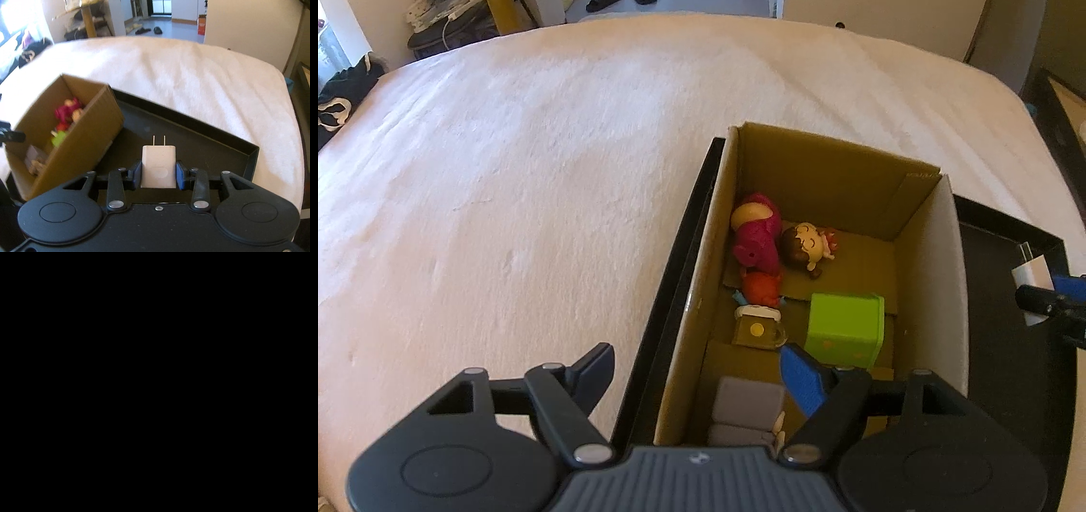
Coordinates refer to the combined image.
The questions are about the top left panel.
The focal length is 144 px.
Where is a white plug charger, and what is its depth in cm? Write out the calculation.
Position in the image: (159, 167)
Endpoints: (141, 161), (175, 162)
Span in the image = √((175 − 141)² + (162 − 161)²) = 34 px
Physical span ≈ 3.1 cm
Distance from the camera = focal length × physical span / span in the image = 144 × 3.1 / 34 = 13.1 cm
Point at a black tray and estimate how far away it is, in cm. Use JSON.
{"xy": [213, 143], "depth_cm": 24.8}
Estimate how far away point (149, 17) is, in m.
2.391
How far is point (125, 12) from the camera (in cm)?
202.1
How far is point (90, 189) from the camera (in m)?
0.067
